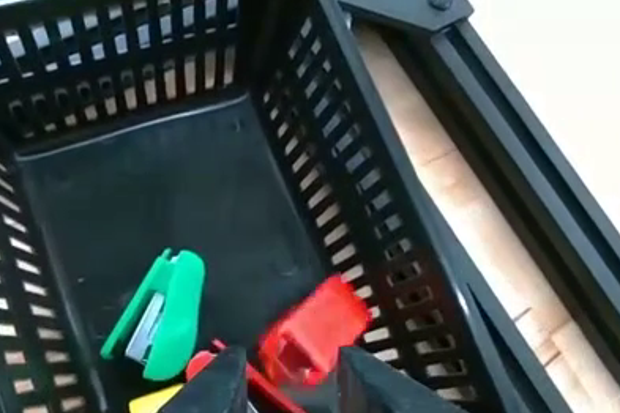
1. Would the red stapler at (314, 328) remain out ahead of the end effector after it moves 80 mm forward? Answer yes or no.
no
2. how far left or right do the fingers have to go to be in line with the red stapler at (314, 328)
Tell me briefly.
9 mm right, more or less.
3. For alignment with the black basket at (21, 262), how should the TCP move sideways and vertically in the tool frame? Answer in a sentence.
Slide 74 mm left and 10 mm up.
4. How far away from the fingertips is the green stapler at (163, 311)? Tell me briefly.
Something like 55 mm.
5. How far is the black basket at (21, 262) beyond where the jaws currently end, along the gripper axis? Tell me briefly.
Roughly 40 mm ahead of the tips.
